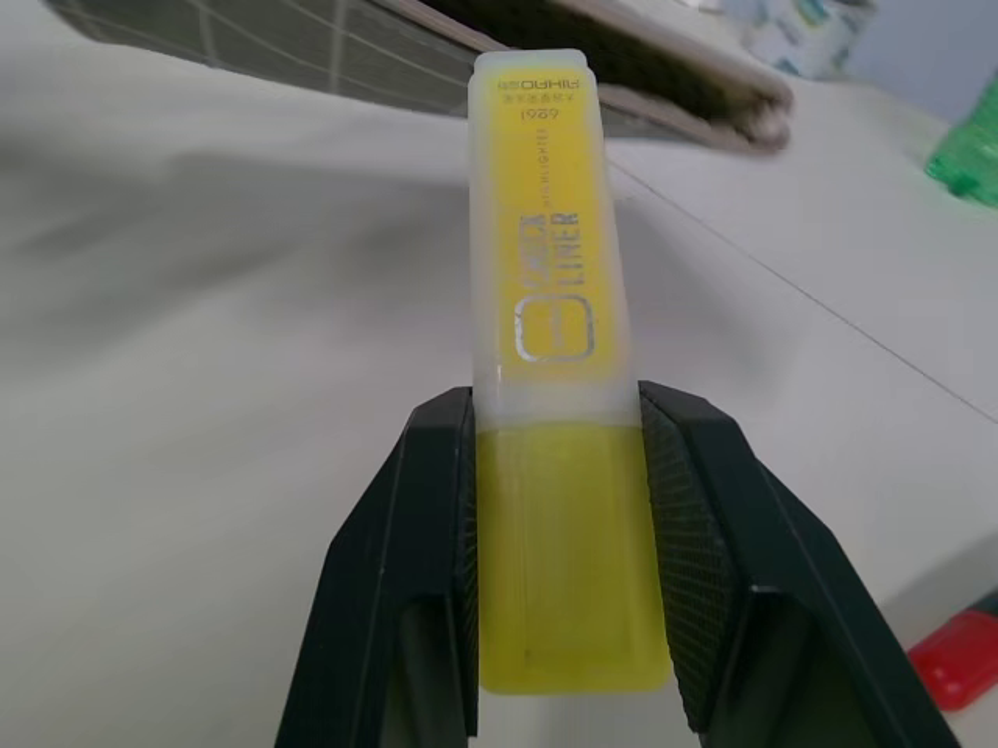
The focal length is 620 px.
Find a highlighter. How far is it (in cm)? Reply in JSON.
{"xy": [569, 592], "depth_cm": 7.8}
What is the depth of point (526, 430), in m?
0.086
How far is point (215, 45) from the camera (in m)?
0.170
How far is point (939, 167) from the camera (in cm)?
42.4
